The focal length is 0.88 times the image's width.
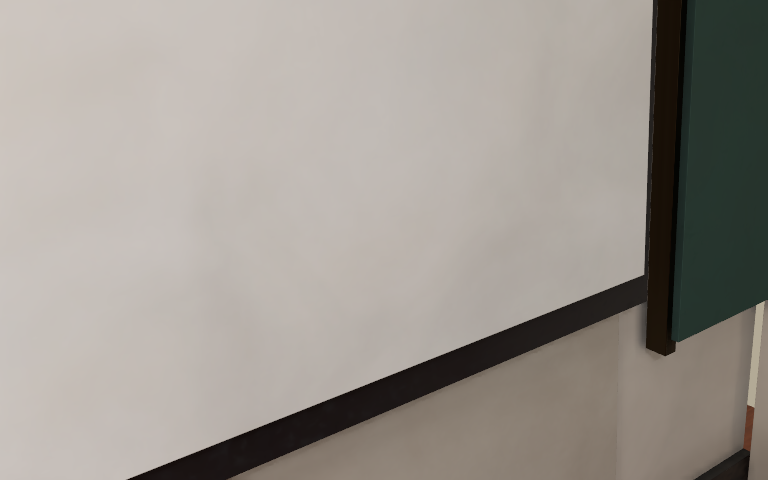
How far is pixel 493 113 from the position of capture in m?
1.147

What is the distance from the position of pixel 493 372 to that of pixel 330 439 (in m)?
0.399

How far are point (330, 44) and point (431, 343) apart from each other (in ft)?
1.774

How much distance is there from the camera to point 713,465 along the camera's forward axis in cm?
207.9

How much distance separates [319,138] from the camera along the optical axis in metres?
0.991

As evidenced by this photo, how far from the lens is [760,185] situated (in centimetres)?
169.4

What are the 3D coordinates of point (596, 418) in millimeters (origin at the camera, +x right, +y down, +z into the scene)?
(535, 450, 1701)

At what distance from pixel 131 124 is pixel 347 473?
0.807m

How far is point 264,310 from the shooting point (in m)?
1.010

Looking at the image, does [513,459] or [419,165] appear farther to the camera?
[513,459]

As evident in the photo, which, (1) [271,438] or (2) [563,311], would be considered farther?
(2) [563,311]

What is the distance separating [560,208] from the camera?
4.209 feet

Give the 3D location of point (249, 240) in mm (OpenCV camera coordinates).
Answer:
(-194, 1, 972)

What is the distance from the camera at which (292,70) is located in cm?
94.6

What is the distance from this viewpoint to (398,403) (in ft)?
4.092

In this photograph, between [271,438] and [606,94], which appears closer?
[271,438]

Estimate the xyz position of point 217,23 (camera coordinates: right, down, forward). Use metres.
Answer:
(-0.217, -0.282, 0.878)

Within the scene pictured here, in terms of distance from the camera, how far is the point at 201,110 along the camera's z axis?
89.4 centimetres

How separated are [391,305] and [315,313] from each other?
140 millimetres

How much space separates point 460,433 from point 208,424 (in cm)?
64.2

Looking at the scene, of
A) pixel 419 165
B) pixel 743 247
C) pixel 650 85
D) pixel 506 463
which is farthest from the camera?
pixel 743 247

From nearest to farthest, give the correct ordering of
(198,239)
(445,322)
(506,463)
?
1. (198,239)
2. (445,322)
3. (506,463)

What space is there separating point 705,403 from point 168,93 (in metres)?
1.772
